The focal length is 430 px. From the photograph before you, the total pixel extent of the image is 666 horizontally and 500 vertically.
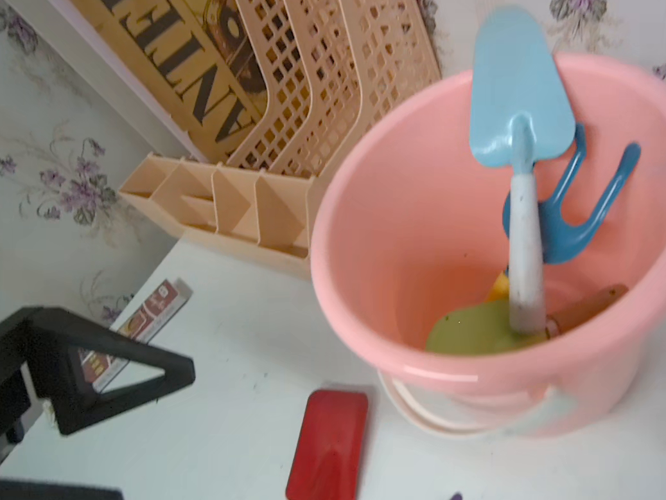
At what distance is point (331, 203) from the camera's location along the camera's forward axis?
288 mm

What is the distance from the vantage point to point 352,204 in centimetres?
29.9

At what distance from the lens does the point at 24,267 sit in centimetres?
64.7

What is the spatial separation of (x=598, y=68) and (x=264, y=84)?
46.4 cm

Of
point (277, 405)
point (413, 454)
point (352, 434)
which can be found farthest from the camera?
point (277, 405)

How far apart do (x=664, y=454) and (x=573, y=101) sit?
0.774ft

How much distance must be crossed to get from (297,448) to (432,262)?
0.644 feet

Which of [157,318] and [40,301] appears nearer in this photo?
[157,318]

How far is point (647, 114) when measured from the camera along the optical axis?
0.209 metres

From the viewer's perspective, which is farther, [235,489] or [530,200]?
[235,489]

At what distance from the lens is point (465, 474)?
12.26 inches

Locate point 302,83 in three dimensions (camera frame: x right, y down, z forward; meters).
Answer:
(-0.034, -0.213, 0.643)

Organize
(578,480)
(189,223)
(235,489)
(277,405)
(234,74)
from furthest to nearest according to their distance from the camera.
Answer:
1. (189,223)
2. (234,74)
3. (277,405)
4. (235,489)
5. (578,480)

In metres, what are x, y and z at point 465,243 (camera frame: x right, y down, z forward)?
(0.120, -0.005, 0.375)

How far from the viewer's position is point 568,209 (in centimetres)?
29.0

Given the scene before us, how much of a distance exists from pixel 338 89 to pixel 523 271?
39.1 centimetres

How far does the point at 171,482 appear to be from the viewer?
1.495 feet

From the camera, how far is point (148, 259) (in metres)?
0.747

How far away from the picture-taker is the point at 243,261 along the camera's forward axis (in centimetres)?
60.9

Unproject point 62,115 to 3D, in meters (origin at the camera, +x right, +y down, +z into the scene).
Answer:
(-0.325, -0.154, 0.655)

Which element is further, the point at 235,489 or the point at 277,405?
the point at 277,405

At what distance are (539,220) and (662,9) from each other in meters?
0.309

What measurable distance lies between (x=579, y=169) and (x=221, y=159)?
45.9 cm
